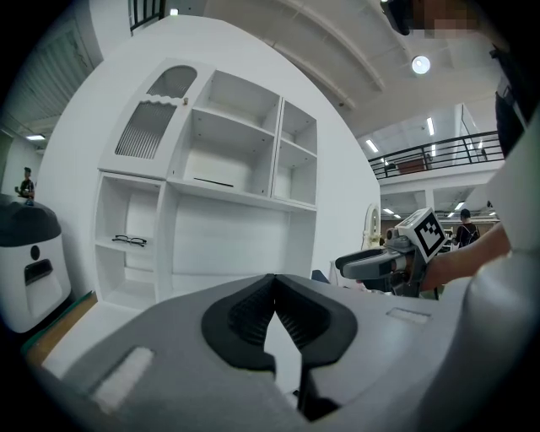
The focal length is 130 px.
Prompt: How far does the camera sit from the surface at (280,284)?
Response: about 9.2cm

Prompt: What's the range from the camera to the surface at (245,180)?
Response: about 74.2cm

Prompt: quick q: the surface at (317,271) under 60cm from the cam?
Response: no

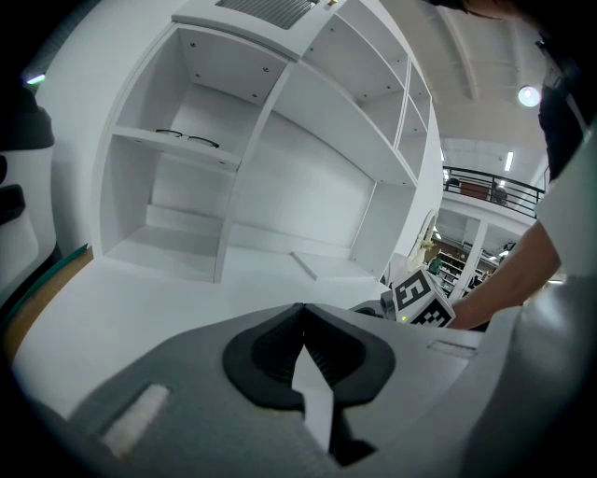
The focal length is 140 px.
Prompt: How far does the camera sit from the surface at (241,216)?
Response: about 48.6cm

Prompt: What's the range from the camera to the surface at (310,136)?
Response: about 49.6cm

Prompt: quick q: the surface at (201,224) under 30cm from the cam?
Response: no

